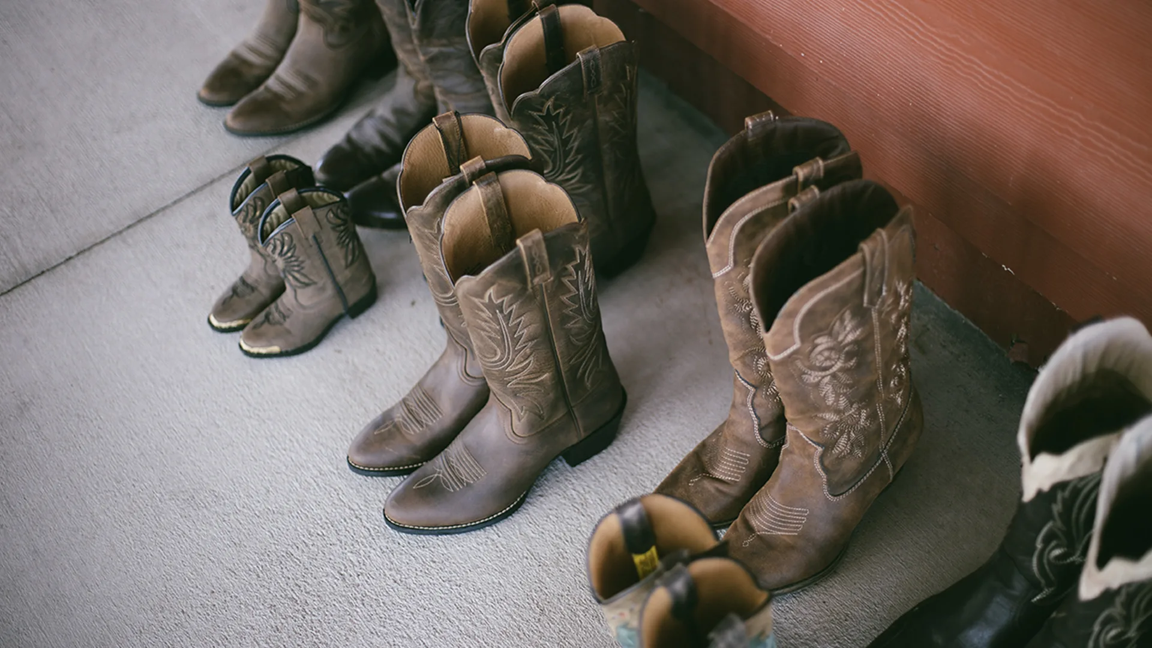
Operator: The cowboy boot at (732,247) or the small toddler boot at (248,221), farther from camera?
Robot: The small toddler boot
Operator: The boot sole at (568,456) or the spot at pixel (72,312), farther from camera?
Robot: The spot at pixel (72,312)
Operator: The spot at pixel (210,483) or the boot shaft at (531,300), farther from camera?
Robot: The spot at pixel (210,483)
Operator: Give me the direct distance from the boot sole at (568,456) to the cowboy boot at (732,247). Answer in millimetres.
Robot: 269 millimetres
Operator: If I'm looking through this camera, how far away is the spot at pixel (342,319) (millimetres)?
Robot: 1135 millimetres
